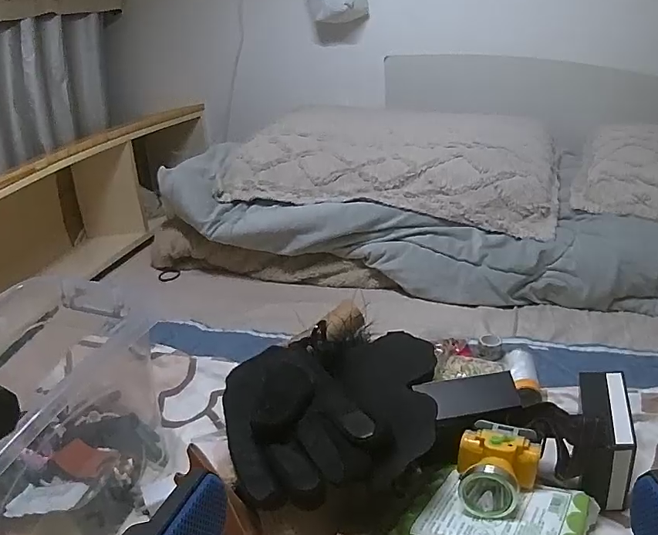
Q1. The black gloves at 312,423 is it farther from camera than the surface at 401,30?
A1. no

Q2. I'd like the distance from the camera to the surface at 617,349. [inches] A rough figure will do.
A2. 23 inches

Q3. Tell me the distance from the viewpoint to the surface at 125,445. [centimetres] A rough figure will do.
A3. 46 centimetres

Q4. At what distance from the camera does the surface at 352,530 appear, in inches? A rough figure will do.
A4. 14 inches

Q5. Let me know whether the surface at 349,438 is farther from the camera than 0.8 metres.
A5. no

